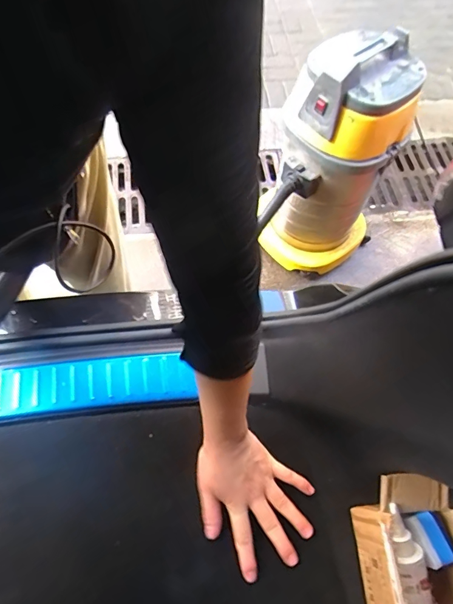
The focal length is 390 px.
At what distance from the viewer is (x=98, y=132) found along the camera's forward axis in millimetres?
266

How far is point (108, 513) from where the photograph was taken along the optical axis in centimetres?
49.4

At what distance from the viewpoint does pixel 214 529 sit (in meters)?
0.478

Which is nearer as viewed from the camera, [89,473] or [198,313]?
[198,313]

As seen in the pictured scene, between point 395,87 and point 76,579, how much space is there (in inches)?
40.66

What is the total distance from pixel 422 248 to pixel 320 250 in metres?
0.375

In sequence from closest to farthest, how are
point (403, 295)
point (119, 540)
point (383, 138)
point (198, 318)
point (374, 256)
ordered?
point (403, 295) < point (198, 318) < point (119, 540) < point (383, 138) < point (374, 256)

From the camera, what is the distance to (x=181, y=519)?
0.485 meters

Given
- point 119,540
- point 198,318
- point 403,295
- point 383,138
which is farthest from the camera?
point 383,138

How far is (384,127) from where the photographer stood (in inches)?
33.71

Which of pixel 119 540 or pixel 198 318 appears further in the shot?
pixel 119 540

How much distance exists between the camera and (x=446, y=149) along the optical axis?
152.9 cm

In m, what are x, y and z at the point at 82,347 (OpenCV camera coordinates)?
(-0.210, 0.067, 0.570)

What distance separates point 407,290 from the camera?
12.64 inches

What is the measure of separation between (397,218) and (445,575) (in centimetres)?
133.0

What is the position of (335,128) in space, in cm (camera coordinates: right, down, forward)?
(24.6, -39.1, 87.8)

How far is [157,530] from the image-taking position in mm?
483

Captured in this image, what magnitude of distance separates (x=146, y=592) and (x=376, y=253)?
132.5 cm

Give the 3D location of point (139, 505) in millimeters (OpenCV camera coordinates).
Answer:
(-111, 259, 495)

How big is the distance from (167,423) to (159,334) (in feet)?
0.412

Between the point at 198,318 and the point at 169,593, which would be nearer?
the point at 198,318

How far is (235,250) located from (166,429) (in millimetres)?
319

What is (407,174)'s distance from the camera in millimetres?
1527
